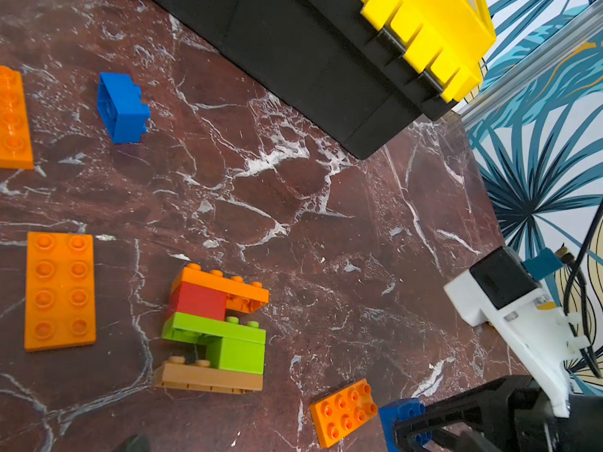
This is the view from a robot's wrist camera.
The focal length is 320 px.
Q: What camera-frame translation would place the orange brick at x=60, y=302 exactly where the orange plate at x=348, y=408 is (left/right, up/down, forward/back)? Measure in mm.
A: 180 millimetres to the right / 95 millimetres down / 90 millimetres forward
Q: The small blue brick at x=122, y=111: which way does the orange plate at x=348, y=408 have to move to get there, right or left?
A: Left
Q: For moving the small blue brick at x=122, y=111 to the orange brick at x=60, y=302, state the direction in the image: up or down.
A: Down
